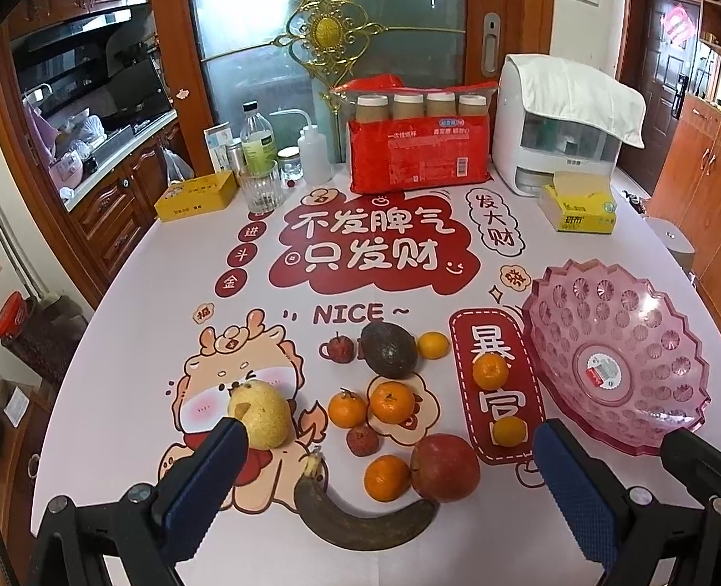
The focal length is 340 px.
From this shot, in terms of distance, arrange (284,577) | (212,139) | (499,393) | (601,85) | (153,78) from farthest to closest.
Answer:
(153,78) > (212,139) > (601,85) > (499,393) > (284,577)

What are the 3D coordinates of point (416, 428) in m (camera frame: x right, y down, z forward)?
(0.057, 0.141, 0.332)

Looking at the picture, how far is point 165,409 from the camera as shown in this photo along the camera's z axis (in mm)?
368

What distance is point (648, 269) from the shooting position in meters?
0.465

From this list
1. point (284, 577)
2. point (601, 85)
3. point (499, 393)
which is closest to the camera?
point (284, 577)

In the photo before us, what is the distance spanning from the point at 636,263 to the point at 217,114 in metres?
0.974

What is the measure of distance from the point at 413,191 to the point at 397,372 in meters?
0.430

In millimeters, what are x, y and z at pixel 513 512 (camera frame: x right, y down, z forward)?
(145, 210, 255)

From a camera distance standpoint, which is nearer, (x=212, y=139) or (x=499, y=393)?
(x=499, y=393)

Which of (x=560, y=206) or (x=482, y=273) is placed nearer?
(x=482, y=273)

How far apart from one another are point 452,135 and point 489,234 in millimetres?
210

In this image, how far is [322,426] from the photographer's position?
34.3 cm

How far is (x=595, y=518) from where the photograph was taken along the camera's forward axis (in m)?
0.056

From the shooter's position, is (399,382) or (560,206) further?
(560,206)

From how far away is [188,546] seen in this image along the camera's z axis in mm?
62

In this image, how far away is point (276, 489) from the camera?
0.973 feet

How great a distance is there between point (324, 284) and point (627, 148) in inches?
131.44

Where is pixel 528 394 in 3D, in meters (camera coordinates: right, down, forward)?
(0.190, 0.114, 0.342)

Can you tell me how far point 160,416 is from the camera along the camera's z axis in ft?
1.183

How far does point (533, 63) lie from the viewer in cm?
44.8

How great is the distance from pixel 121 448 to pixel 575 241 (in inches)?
30.85

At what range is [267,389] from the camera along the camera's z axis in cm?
32.0

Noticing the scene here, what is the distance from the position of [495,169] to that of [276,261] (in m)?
0.536
